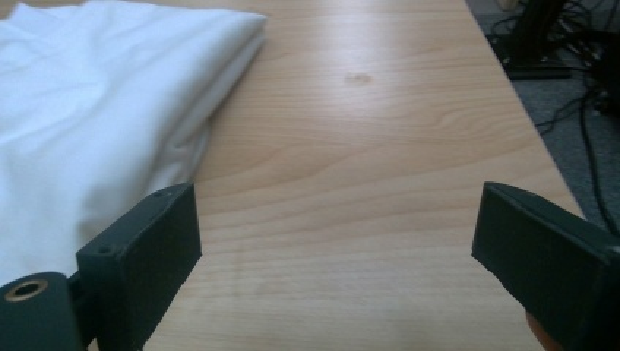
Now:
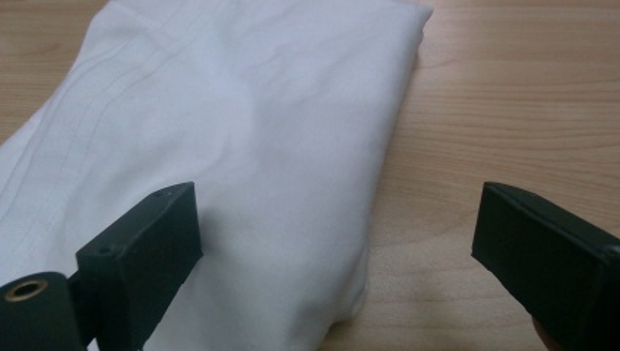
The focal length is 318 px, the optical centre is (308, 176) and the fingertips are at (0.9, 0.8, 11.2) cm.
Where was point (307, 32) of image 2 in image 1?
[156, 36]
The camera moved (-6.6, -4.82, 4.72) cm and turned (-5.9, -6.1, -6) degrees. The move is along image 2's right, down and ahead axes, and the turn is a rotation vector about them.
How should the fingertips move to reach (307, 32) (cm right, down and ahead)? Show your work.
Same point in image 1: (156, 36)
Lens distortion: small
Without the rotation = (156, 36) rotated by (5.9, 6.1, 6) degrees = (206, -12)
Shift in x = 206 - 307 = -101 px
Pixels from centre = 206 - 308 = -102 px
Depth = (focal length * move right - pixels from centre * move ahead) / shift = (318 * (-6.6) - (-102) * 4.72) / (-101) = (-2098.8 - (-481.44)) / (-101) = -1617.36 / (-101) = 16.0 cm
Right of the camera = (x - centre x) * depth / focal length = (307 - 308) * 16.0 / 318 = -0.1 cm
Down from the camera = (y - centre y) * depth / focal length = (32 - 176) * 16.0 / 318 = -7.2 cm
Offset = (right, down, depth) - fingertips = (-0.1, -7.2, 16.0) - (0.9, 0.8, 11.2) = (-1.0, -8.0, 4.8) cm
Between the fingers? no
